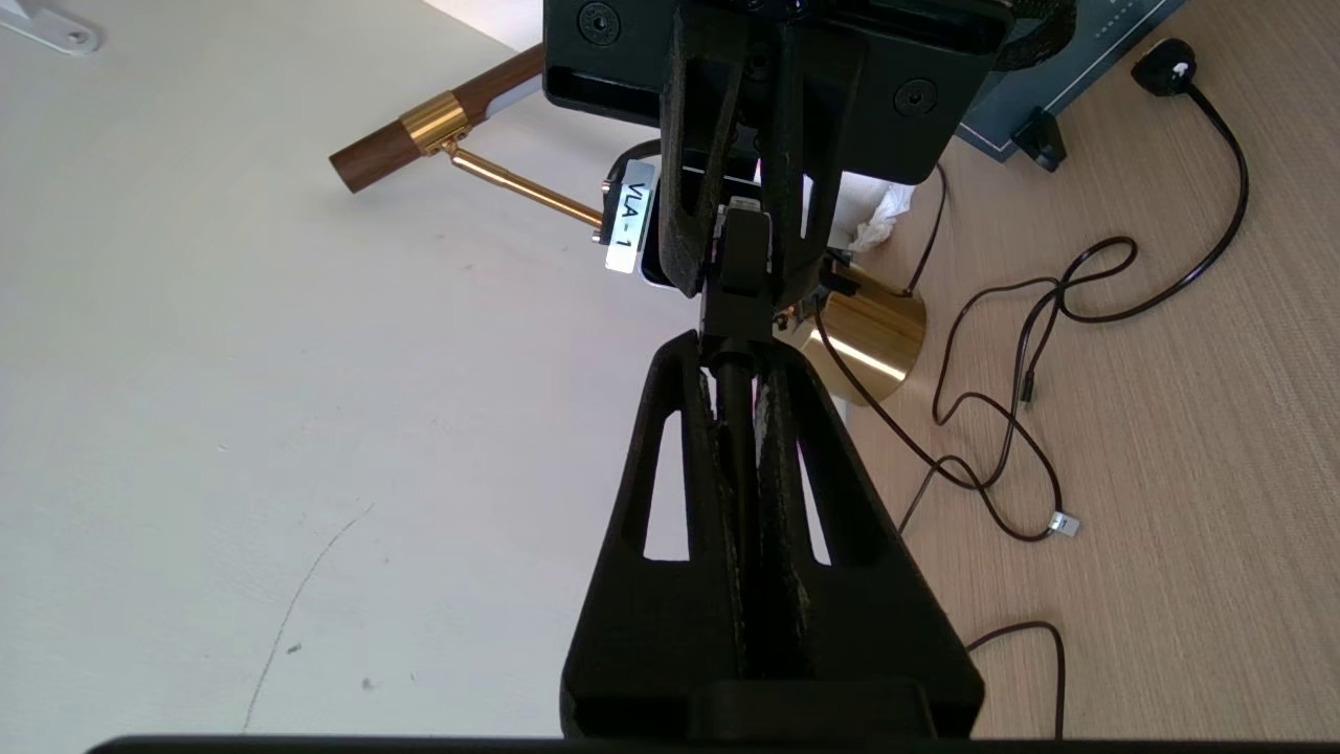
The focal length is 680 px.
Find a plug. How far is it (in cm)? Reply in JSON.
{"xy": [1165, 69], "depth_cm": 43.0}
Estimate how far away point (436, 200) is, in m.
0.615
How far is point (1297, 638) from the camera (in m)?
0.270
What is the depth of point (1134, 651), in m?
0.324
